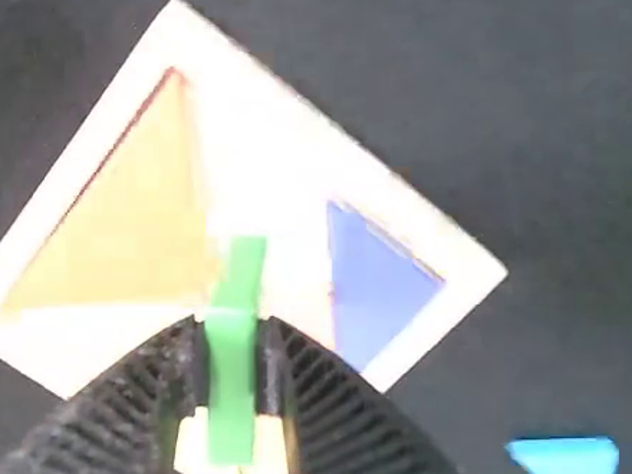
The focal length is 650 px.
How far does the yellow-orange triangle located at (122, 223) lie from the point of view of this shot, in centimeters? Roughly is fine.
19 centimeters
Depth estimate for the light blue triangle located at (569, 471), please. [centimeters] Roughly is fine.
23 centimeters
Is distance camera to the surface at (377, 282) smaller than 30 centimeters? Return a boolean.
true
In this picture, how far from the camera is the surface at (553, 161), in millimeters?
197 millimeters
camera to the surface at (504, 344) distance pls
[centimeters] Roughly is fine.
22 centimeters
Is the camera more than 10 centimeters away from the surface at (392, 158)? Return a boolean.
true
